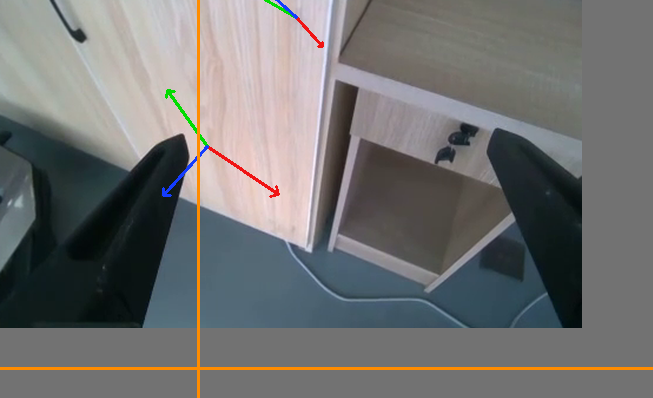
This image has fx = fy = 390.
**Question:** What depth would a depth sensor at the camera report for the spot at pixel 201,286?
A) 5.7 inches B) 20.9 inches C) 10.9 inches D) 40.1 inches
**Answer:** D

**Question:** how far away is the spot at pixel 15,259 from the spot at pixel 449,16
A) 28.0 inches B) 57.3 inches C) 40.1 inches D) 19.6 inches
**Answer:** C

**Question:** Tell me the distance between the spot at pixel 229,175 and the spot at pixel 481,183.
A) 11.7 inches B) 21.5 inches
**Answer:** B

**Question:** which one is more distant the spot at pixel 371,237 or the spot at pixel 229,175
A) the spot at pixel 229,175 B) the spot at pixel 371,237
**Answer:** B

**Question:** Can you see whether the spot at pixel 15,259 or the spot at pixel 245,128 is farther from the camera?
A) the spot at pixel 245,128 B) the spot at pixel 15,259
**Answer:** B

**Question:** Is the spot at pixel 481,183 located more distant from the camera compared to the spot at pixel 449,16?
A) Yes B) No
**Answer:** A

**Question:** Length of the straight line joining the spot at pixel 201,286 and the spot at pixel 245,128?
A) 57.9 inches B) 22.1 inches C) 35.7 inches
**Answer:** B

